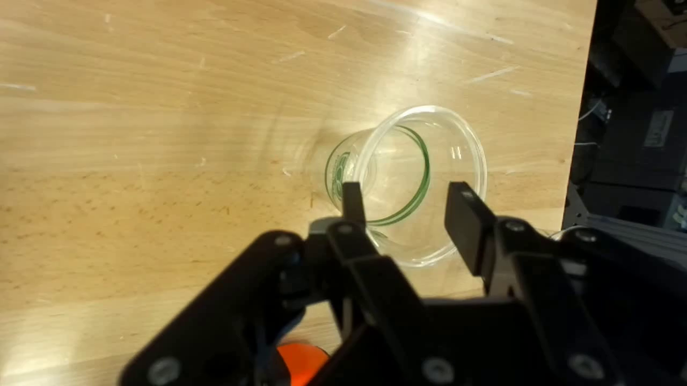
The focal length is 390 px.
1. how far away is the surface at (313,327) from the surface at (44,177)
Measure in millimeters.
226 millimeters
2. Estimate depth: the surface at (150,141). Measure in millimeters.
257 millimeters
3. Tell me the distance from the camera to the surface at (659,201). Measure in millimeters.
1451 millimeters
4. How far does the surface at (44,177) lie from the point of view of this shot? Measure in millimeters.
234 millimeters
